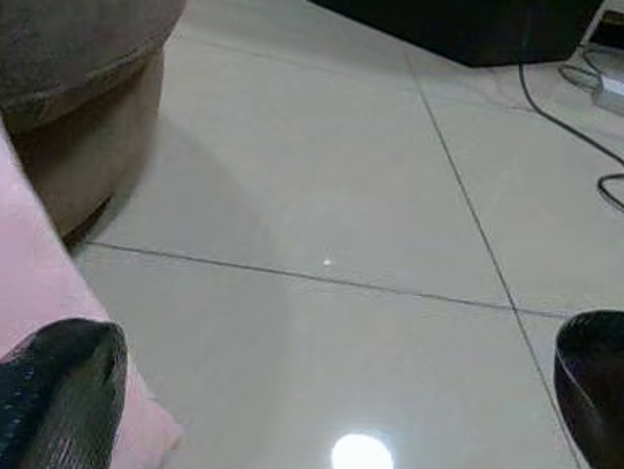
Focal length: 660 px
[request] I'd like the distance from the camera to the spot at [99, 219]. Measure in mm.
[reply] 733 mm.
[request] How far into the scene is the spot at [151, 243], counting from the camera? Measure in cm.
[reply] The spot at [151, 243] sits about 72.6 cm away.
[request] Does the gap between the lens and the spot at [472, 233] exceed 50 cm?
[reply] Yep.
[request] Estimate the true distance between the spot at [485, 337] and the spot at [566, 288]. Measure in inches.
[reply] Best guess: 7.0 in.
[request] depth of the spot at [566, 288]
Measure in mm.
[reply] Roughly 860 mm from the viewpoint.
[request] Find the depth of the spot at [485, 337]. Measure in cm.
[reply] About 75.1 cm.
